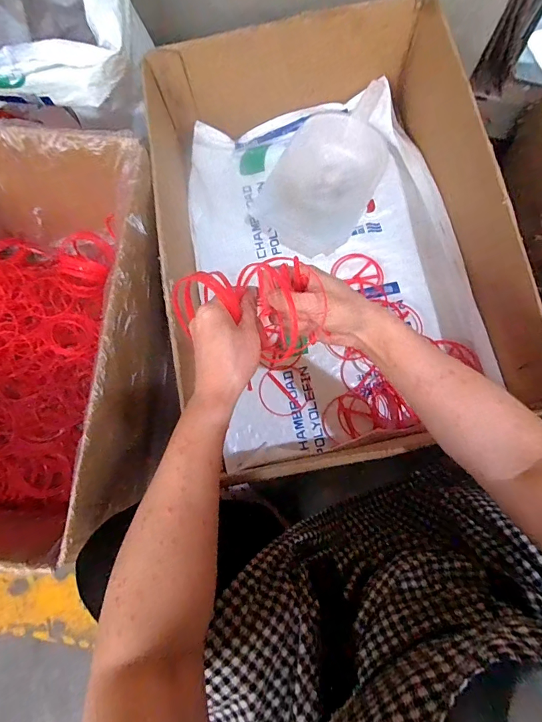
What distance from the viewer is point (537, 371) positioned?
48.0 cm

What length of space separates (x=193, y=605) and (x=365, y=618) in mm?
194

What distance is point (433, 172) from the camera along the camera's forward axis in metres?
0.634

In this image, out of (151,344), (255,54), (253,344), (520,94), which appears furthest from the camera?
(520,94)

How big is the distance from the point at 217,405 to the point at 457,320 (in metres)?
0.484

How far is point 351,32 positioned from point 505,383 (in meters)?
0.581

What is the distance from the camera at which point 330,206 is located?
683 mm

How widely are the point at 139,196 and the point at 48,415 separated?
38.5cm

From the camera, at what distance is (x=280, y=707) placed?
32.4cm

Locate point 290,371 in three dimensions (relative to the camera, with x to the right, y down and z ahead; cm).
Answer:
(3.2, 2.0, 64.2)

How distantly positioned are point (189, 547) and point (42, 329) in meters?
0.535

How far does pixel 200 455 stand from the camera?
309mm

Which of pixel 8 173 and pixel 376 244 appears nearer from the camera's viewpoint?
pixel 8 173

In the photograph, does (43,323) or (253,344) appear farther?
(43,323)

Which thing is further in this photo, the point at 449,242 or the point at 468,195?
the point at 449,242

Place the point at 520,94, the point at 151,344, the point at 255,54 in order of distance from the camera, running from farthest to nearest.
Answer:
the point at 520,94, the point at 255,54, the point at 151,344

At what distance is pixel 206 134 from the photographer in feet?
2.235

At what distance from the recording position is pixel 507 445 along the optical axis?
0.329 m

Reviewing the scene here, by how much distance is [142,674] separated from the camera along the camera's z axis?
24.2 centimetres

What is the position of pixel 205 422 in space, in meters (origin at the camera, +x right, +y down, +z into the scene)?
(-0.054, 0.051, 0.316)

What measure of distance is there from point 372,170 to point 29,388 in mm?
683

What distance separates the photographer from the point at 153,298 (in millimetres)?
537

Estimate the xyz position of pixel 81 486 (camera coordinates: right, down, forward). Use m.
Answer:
(-0.210, 0.140, 0.425)
